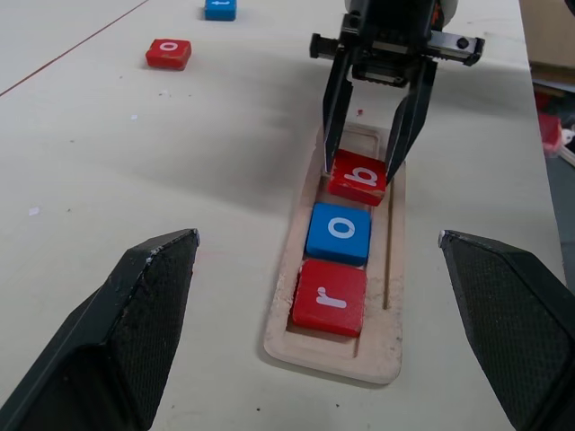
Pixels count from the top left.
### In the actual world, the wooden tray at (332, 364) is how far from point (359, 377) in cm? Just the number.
1.2

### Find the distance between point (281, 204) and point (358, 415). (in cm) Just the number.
11.5

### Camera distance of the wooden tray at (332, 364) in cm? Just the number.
14.6

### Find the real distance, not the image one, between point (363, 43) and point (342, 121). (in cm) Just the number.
4.5

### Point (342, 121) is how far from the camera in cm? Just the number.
20.7

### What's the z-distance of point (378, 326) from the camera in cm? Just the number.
15.5

